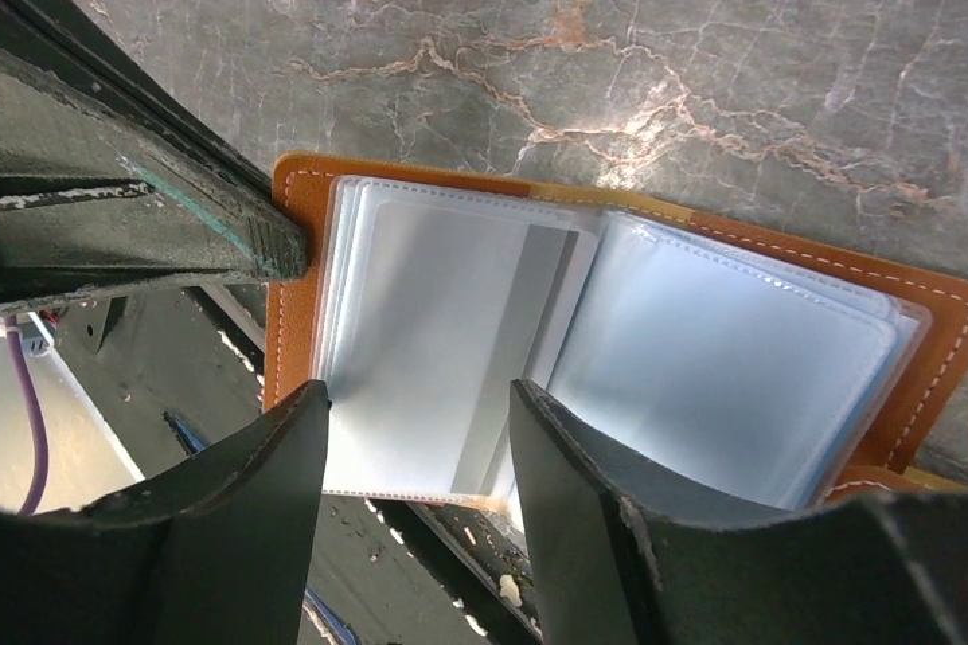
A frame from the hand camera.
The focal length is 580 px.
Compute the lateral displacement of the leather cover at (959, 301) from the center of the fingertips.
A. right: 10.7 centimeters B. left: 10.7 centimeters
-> A. right: 10.7 centimeters
